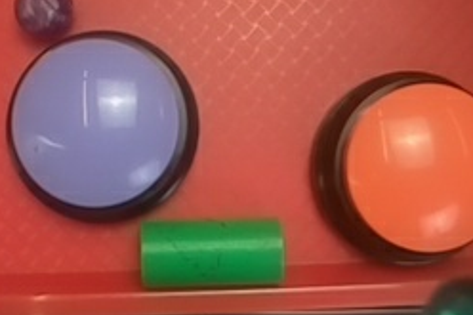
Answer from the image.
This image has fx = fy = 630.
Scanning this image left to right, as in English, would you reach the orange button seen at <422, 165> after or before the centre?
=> After.
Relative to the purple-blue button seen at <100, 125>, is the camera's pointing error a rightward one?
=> Yes.
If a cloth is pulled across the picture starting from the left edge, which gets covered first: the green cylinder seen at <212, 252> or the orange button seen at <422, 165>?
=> The green cylinder.
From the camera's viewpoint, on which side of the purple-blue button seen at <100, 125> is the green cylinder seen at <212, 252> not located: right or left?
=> Left.
